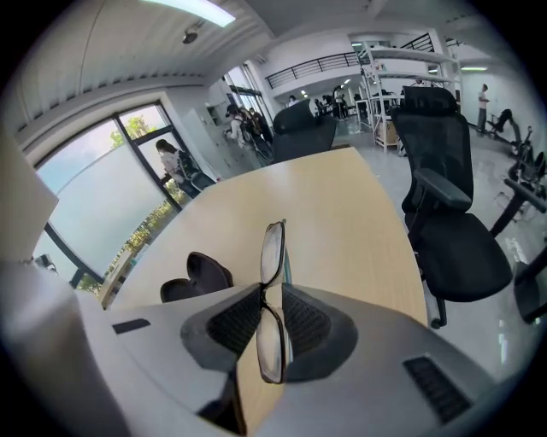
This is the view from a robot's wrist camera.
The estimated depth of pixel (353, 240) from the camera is 20.7 cm.
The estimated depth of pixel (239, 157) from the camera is 251.1 cm.
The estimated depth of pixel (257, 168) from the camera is 237.4 cm.
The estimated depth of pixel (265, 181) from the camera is 53.2 cm.
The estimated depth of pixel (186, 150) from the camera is 213.6 cm.
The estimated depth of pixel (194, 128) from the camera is 179.1 cm.
